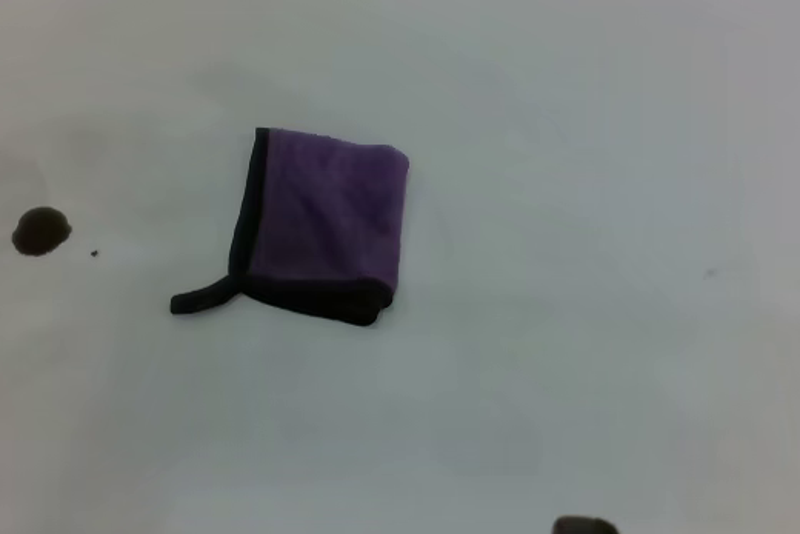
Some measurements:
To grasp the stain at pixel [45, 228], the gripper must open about three centimetres.
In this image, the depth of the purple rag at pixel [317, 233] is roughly fifty-seven centimetres.
